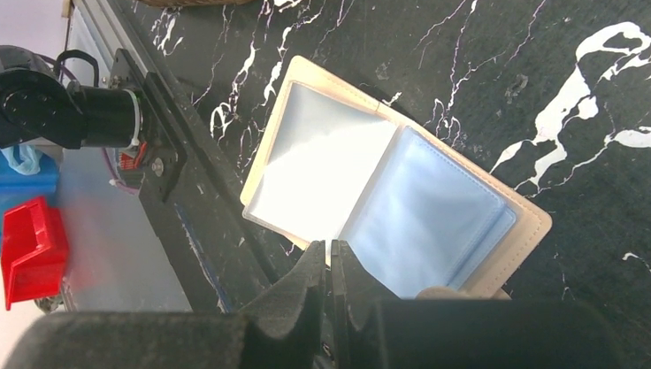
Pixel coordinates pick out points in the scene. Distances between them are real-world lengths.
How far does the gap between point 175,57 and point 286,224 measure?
238 mm

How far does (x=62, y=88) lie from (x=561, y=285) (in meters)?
0.400

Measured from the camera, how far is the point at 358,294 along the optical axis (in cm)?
8.6

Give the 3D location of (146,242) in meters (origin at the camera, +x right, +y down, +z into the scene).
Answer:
(-0.209, 0.067, 0.447)

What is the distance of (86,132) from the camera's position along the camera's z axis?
1.211 feet

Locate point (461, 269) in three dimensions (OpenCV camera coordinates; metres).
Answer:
(0.064, 0.040, 0.177)

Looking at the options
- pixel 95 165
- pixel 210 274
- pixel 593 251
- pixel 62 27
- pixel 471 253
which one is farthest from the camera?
pixel 62 27

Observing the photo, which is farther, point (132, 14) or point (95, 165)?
point (95, 165)

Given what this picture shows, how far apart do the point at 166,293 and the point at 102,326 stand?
16.85 inches

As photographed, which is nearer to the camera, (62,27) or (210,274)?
(210,274)

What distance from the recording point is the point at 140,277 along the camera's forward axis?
469mm

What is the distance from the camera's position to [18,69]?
1.048 ft

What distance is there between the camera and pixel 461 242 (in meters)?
0.175

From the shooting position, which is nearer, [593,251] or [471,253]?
[593,251]

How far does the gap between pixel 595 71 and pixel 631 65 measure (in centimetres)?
1.1

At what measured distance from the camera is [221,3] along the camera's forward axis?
307 mm

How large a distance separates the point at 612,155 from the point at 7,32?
2.484 ft

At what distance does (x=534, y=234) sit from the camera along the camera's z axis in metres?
0.159

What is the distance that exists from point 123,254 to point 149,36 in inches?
10.91

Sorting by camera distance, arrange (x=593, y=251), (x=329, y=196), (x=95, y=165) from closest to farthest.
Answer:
(x=593, y=251) → (x=329, y=196) → (x=95, y=165)

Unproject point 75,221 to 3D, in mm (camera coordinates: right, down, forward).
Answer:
(-425, 63, 652)

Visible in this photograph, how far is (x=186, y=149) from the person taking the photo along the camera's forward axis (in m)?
0.375

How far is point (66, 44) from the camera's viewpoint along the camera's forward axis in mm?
631
